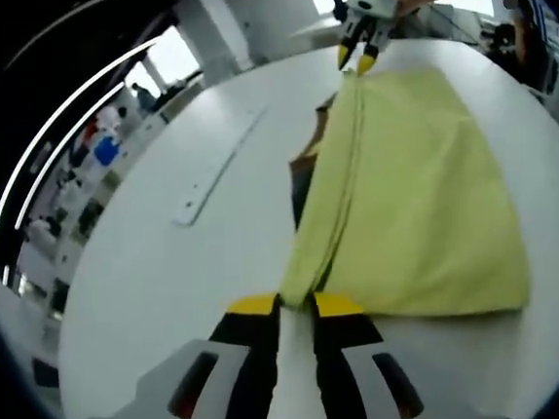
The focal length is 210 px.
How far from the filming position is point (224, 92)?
65.4 cm

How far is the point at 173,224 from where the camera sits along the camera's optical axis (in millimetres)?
263

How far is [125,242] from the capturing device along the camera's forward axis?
0.31 metres

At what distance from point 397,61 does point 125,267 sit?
2.199 ft

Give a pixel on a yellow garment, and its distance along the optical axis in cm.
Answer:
(412,192), 13.6 cm

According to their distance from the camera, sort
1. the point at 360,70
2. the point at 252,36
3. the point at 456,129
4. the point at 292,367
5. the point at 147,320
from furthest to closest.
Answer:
the point at 252,36 → the point at 360,70 → the point at 147,320 → the point at 456,129 → the point at 292,367

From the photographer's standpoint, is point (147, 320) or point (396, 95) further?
point (396, 95)

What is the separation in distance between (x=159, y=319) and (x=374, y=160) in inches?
10.96

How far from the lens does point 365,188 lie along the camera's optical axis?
16.2cm

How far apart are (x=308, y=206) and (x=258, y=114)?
0.880 ft

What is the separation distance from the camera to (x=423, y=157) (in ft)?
0.49

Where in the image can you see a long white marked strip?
[217, 177]

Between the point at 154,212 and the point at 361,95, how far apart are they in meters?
0.38

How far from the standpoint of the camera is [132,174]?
56.8cm

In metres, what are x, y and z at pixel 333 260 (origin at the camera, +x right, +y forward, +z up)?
(0.037, 0.137, -0.036)

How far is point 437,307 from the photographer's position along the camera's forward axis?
86 millimetres

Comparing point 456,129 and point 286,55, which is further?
point 286,55

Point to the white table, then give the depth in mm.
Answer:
(168, 270), 213 mm

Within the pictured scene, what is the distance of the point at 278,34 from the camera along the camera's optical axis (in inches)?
120.72

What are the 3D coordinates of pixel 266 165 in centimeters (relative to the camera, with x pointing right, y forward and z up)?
(-1.6, 24.9, 5.4)
